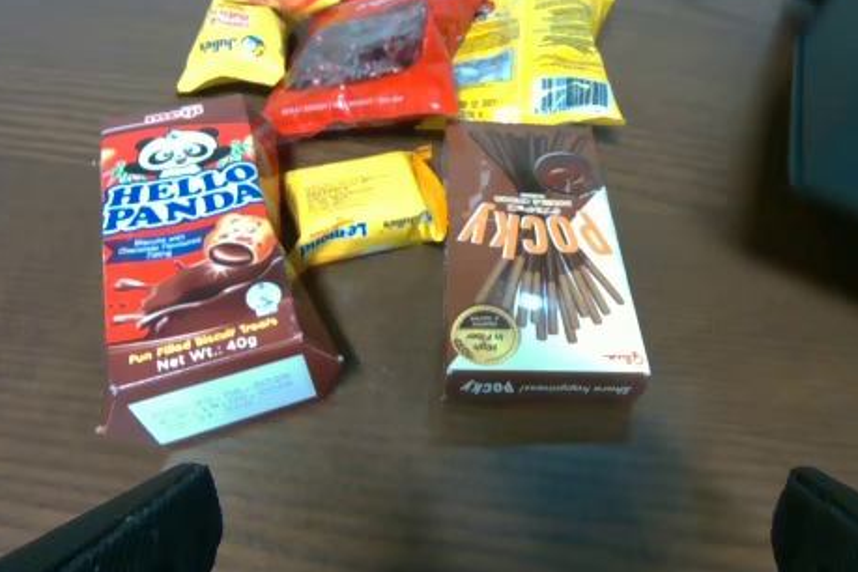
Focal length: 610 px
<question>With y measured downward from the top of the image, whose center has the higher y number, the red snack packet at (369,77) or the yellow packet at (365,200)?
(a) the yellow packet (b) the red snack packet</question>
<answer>a</answer>
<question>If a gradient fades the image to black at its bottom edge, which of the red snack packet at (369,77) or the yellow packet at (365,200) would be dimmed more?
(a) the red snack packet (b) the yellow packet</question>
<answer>b</answer>
